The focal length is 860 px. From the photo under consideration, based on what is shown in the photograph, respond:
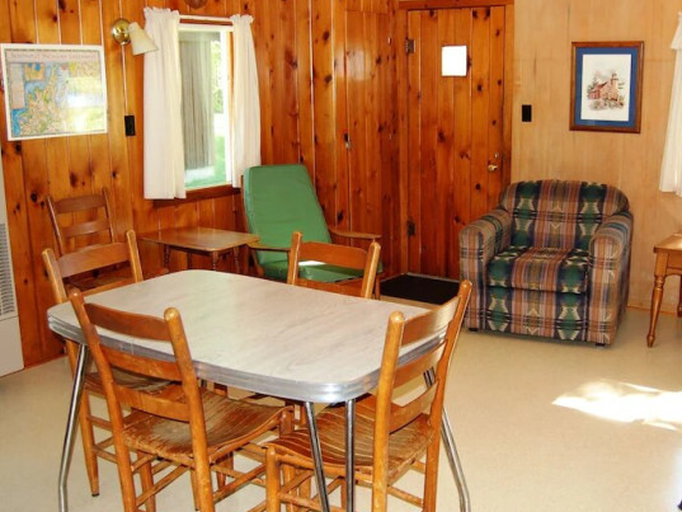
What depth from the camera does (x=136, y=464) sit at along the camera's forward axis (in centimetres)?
301

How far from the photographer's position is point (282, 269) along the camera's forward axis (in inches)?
204

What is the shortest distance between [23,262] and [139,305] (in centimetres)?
182

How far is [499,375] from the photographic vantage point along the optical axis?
456cm

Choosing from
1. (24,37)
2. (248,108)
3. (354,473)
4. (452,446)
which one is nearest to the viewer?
(354,473)

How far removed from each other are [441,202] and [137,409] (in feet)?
13.1

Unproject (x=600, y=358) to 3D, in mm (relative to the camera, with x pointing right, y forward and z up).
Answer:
(1446, 4770, -574)

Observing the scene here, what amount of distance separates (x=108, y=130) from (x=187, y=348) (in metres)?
2.85

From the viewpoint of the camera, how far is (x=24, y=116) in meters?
4.55

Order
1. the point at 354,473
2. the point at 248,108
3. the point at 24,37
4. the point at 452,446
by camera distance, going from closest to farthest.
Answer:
the point at 354,473, the point at 452,446, the point at 24,37, the point at 248,108

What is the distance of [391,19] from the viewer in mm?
6299

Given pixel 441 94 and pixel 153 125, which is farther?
pixel 441 94

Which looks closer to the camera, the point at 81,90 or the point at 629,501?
the point at 629,501

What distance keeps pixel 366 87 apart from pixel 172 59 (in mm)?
1524

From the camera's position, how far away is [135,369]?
102 inches

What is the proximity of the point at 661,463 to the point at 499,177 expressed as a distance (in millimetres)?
2969

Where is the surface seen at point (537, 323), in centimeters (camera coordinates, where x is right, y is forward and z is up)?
(116, 503, -40)

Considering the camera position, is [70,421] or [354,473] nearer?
[354,473]

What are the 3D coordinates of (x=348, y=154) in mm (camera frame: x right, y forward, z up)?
(54, 6008, 710)

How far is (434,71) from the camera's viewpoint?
6.28m

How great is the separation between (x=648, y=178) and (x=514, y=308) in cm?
134

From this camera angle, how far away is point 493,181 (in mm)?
6175

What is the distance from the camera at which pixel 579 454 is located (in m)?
3.64
